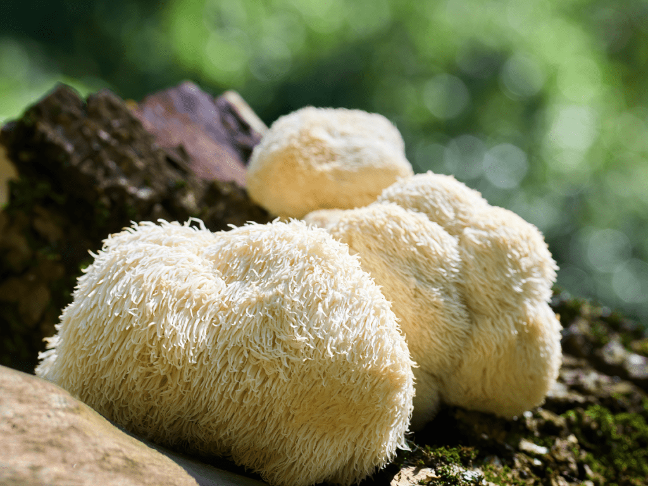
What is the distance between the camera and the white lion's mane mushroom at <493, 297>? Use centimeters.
Roughly 23.7cm.

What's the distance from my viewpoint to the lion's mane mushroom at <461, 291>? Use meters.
The lion's mane mushroom at <461, 291> sits about 0.238m away.

